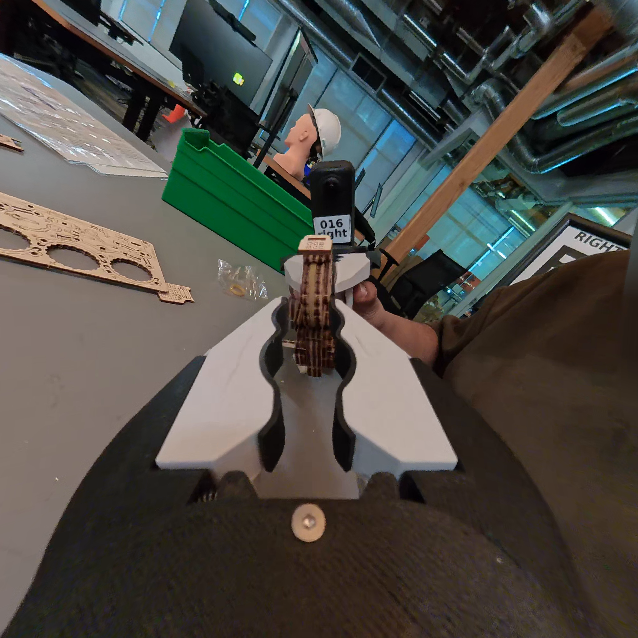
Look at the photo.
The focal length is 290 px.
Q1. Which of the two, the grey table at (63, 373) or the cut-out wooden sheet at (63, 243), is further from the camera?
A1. the cut-out wooden sheet

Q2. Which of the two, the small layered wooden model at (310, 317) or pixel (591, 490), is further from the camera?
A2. pixel (591, 490)

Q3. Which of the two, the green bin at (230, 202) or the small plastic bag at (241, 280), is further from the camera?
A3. the green bin

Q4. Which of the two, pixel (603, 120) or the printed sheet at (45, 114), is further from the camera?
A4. pixel (603, 120)

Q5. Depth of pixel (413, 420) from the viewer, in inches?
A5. 2.9 in

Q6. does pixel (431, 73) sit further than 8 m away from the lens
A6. nope

